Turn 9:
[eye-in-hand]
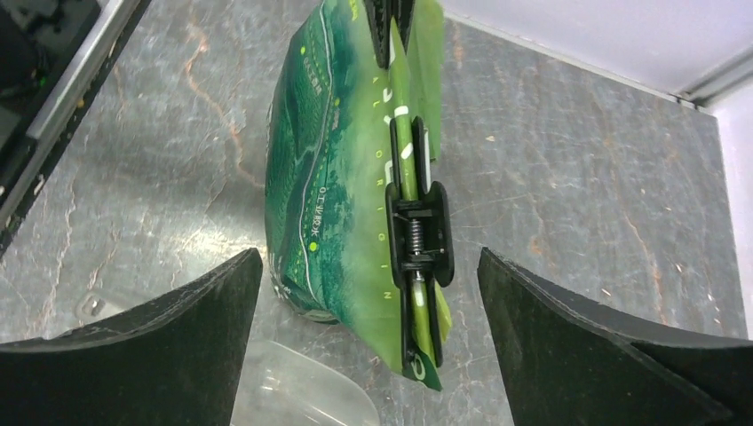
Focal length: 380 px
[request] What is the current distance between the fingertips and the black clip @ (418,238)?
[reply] Approximately 2.1cm.
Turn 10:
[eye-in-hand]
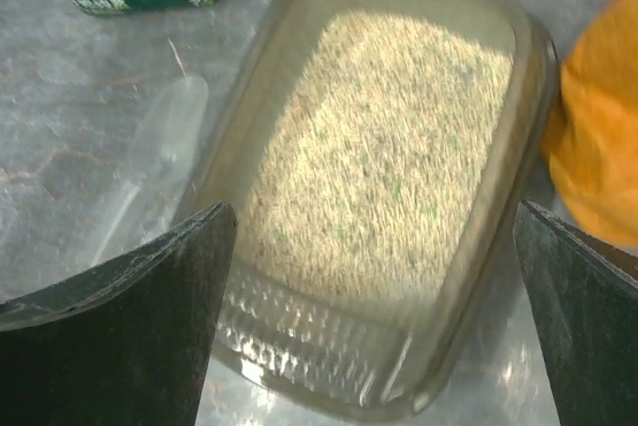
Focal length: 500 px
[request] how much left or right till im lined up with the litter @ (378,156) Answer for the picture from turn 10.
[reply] 0.2cm to the right.
